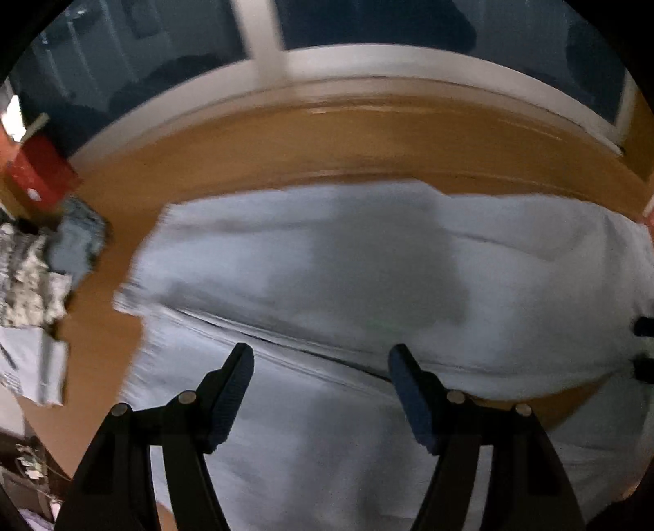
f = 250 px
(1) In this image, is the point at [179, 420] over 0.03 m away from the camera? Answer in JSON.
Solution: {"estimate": true}
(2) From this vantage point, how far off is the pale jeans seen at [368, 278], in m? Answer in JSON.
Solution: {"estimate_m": 0.16}
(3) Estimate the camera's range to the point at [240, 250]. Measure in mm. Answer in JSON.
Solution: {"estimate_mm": 185}
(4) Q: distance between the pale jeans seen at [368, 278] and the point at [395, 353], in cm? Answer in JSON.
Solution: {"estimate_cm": 6}
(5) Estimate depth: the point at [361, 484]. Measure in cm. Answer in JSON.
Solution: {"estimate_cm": 10}
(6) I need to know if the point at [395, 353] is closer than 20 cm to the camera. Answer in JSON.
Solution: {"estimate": true}
